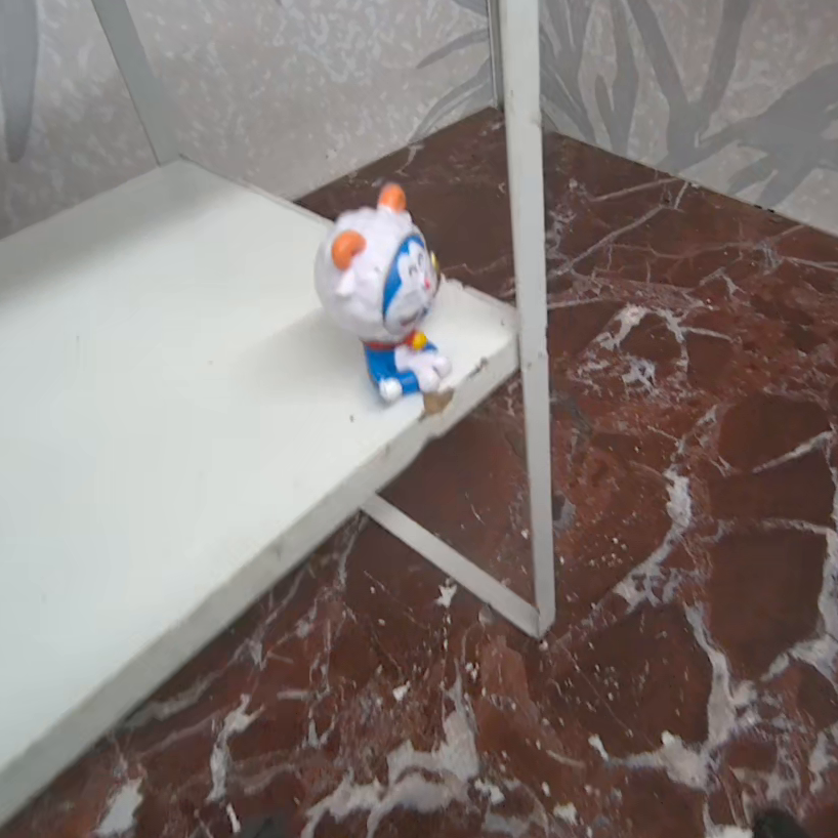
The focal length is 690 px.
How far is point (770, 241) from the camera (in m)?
0.529
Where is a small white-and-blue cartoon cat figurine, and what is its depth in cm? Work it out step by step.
Position in the image: (375, 260)
Edges: (346, 212), (428, 391)
Apparent size = sqrt((428 - 346)^2 + (391 - 212)^2) = 197 px
Real size: about 4.7 cm
Distance = focal length * real size / apparent size = 690 * 4.7 / 197 = 16.5 cm
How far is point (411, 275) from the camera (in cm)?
16.6
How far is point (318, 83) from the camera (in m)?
0.632
